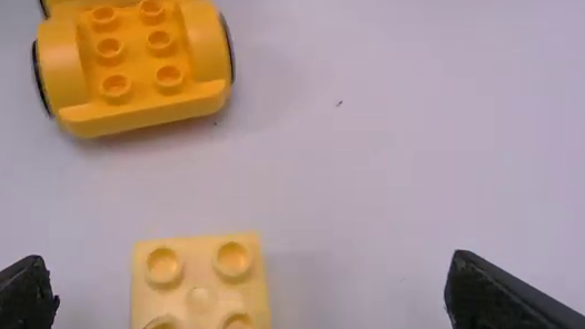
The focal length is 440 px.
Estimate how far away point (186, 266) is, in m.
0.10
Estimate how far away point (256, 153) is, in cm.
14.7
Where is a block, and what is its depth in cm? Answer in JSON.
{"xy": [201, 319], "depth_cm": 9.5}
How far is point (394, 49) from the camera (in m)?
0.18
